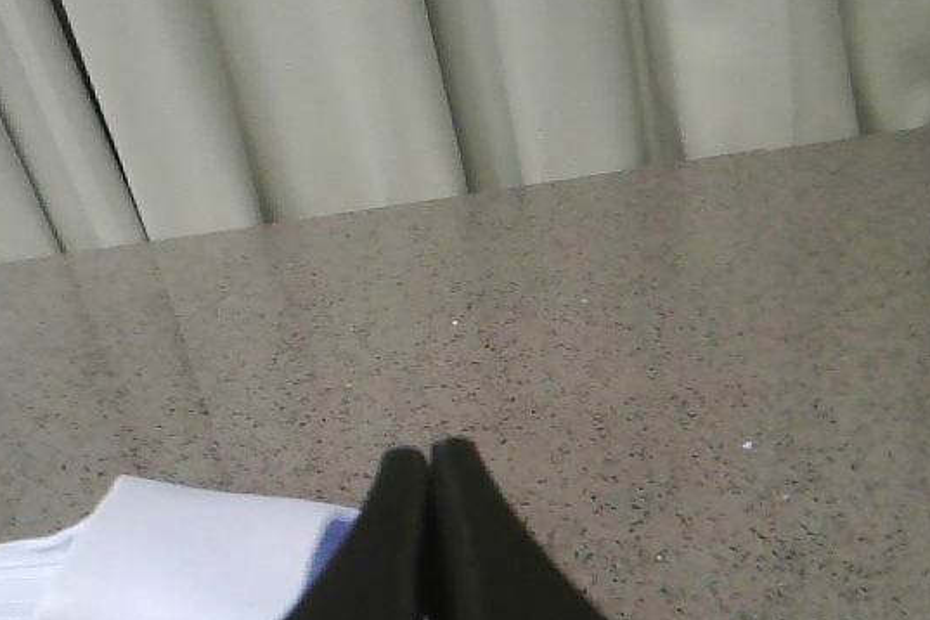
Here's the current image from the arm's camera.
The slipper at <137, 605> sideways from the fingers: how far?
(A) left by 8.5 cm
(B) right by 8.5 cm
(A)
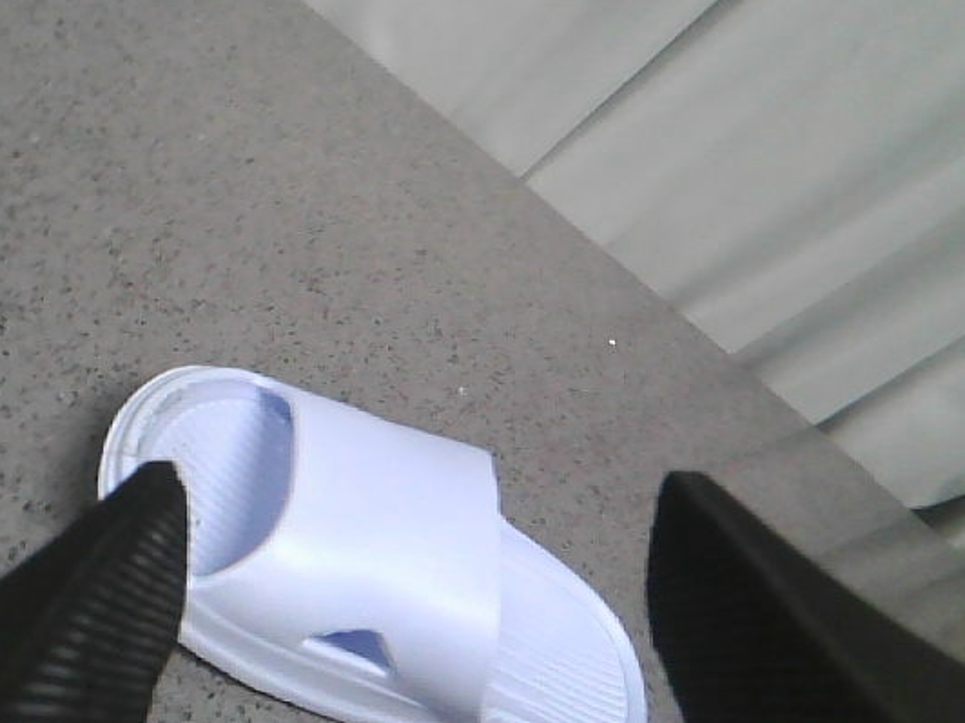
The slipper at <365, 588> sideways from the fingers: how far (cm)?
Left by 1.7 cm
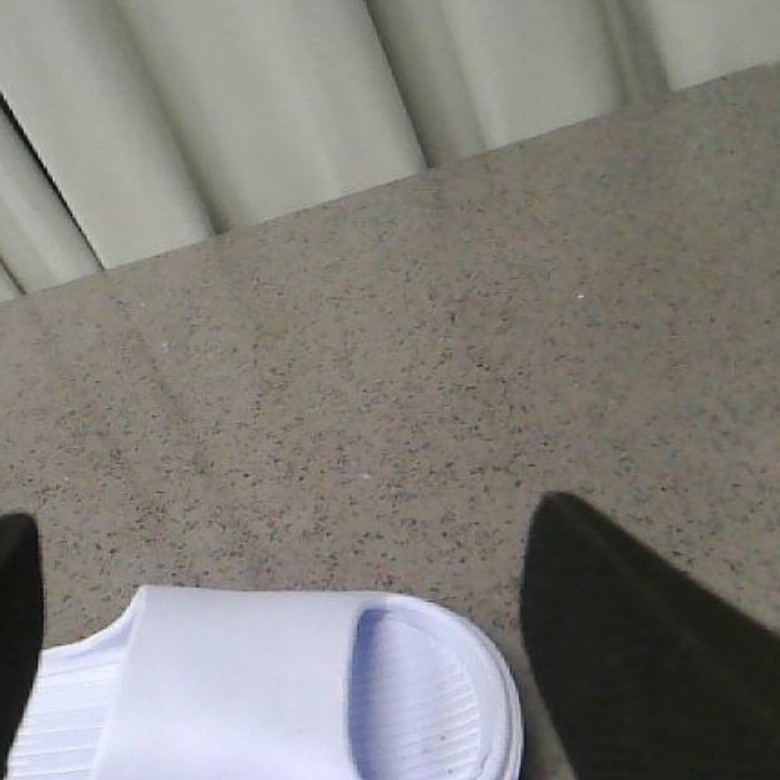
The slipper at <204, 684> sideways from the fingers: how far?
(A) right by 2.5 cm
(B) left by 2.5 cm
(B)
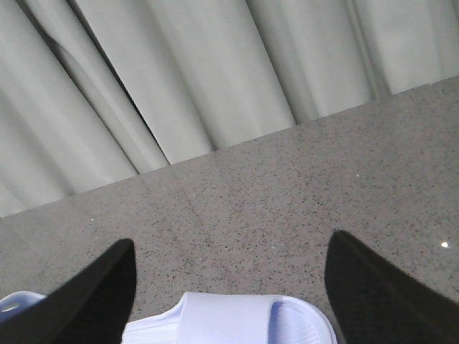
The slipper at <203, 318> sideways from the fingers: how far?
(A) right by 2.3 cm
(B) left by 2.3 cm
(B)
